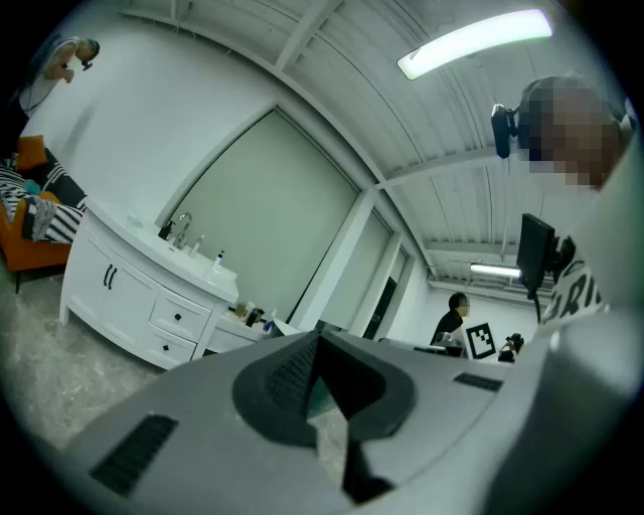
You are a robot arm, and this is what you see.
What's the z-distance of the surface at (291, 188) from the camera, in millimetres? I'd say 1546 millimetres.
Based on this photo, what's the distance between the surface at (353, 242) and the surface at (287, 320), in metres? It's about 1.237 metres.
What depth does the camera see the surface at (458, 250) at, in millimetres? 2204 millimetres.
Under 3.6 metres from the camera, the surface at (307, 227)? Yes
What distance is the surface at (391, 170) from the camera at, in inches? It's 72.4 inches away.
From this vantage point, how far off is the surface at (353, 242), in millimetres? 1863 millimetres from the camera.
